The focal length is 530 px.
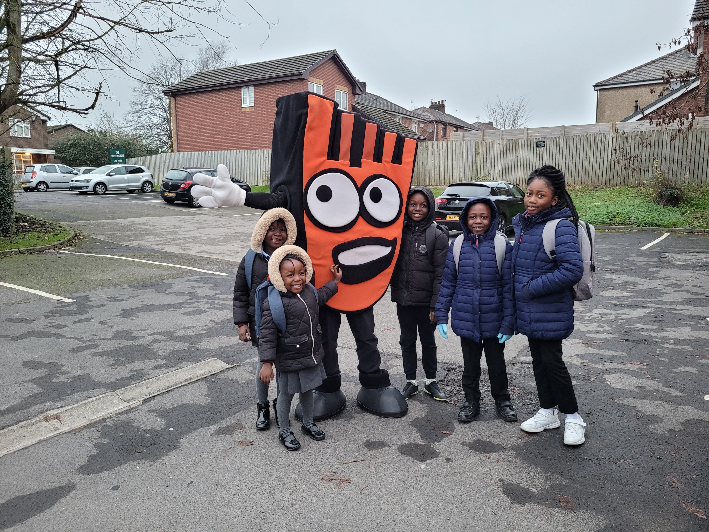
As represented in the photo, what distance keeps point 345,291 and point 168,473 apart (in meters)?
1.56

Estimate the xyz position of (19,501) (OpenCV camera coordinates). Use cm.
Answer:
(-172, 121, 270)

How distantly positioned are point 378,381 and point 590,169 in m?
19.9

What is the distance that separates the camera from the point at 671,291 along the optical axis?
7664 mm

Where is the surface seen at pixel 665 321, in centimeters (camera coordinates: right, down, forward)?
(363, 65, 613)

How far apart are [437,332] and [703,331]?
2.84 meters

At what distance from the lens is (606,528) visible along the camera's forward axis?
247 cm

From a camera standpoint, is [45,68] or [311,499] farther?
[45,68]

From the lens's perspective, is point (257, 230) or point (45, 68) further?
point (45, 68)

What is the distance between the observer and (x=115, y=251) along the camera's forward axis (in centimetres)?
1161

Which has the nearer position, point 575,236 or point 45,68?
point 575,236

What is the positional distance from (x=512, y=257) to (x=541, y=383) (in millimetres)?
864

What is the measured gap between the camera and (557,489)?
2.81m

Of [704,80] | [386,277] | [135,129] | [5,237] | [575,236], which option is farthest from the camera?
[135,129]

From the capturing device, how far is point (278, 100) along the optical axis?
11.8 feet

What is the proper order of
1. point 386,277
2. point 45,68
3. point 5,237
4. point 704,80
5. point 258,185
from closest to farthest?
1. point 386,277
2. point 45,68
3. point 5,237
4. point 704,80
5. point 258,185

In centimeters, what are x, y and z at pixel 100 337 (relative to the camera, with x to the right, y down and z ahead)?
(-269, 75, 557)

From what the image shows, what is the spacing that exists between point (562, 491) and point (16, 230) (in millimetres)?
13286

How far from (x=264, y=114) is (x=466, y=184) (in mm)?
18084

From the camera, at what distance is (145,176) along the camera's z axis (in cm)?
2648

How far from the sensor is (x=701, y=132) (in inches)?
725

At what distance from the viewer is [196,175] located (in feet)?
9.71

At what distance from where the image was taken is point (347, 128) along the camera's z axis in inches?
140
